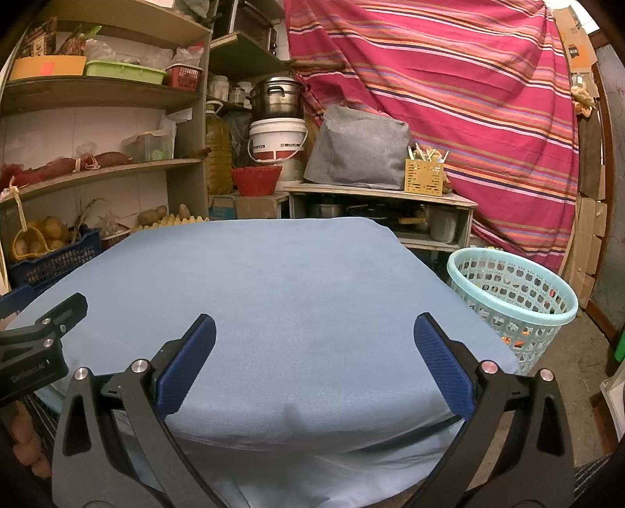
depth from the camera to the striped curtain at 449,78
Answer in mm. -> ~890 mm.
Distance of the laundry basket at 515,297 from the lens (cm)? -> ~35.9 cm.
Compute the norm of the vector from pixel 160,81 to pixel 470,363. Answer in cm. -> ~106.7 cm.
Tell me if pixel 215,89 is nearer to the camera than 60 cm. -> No.
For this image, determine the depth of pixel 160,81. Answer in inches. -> ~23.9 in.
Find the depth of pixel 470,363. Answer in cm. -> ~6.5 cm.
